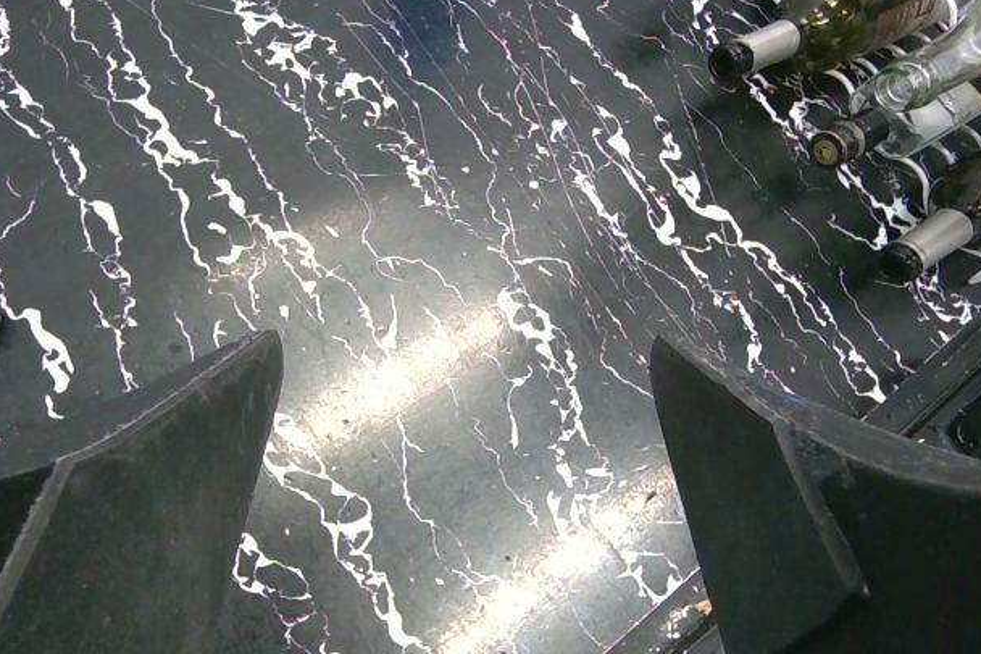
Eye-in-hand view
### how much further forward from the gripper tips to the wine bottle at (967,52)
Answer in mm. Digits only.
268

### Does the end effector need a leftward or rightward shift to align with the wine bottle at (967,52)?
right

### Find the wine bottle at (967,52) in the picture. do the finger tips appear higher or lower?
lower

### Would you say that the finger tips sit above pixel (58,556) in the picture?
yes

